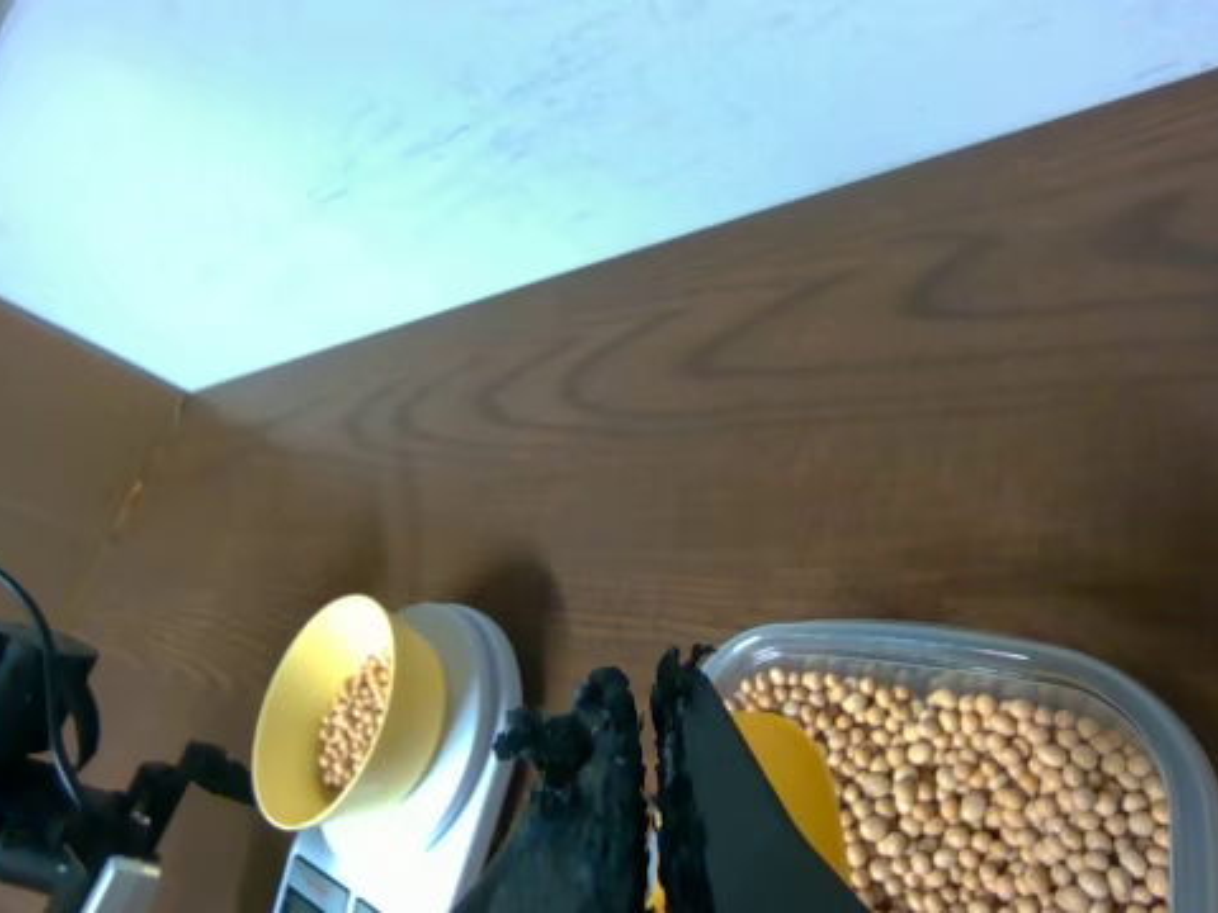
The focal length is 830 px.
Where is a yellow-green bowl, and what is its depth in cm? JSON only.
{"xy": [353, 632], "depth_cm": 47.0}
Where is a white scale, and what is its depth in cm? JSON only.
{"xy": [392, 861], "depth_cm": 42.9}
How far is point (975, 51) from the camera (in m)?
0.383
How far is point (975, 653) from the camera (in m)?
0.246
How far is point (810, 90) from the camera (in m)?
0.426
